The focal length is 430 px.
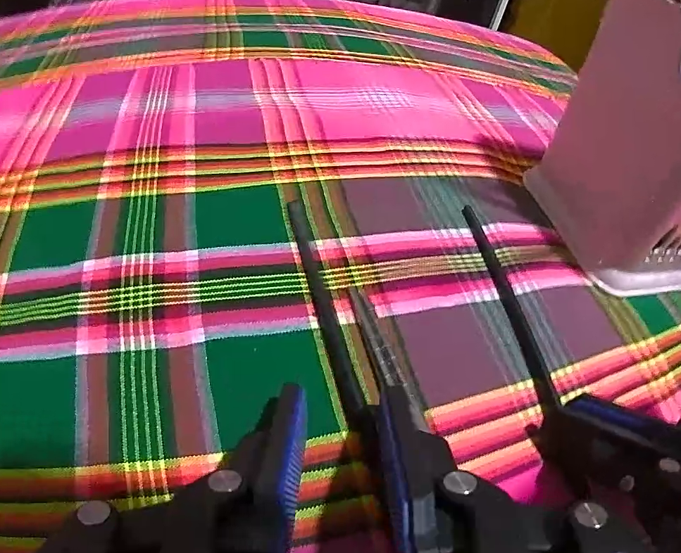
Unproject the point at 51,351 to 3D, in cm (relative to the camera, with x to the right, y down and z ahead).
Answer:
(-9.6, 2.4, 11.8)

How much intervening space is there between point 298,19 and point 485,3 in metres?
1.18

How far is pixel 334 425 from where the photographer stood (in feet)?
0.41

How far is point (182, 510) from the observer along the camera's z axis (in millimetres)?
68

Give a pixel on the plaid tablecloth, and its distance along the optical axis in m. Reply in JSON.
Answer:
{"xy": [70, 219], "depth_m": 0.155}

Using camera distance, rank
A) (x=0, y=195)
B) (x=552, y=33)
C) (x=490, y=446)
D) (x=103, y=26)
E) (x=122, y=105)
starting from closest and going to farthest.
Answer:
(x=490, y=446), (x=0, y=195), (x=122, y=105), (x=103, y=26), (x=552, y=33)

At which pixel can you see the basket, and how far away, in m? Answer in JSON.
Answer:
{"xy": [634, 149], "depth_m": 0.162}

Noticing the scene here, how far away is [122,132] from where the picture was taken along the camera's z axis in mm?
194

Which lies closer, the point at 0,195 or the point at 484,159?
the point at 0,195

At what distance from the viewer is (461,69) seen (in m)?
0.34

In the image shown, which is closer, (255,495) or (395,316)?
(255,495)

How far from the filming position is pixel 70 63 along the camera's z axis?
24.2 cm

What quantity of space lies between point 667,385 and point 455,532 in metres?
0.16

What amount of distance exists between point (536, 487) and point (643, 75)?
7.10 inches

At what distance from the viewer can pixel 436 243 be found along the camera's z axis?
0.602 feet

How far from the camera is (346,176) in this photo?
0.658 feet

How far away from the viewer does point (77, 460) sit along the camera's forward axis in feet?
0.33

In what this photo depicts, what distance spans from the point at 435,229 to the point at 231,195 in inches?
3.57

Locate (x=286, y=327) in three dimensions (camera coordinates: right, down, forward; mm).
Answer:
(-18, 17, 144)
